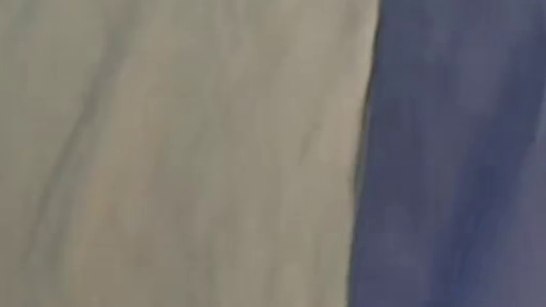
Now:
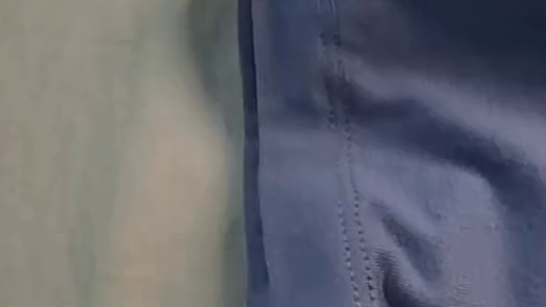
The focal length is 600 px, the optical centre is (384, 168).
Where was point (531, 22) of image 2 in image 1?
[450, 296]
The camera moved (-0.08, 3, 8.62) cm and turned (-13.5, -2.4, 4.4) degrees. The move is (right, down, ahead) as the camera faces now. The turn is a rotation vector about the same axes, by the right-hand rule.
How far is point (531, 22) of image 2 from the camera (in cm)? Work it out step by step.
In image 1: (450, 296)
Lens distortion: too large to triangulate
Depth by eye ≈ 14.9 cm
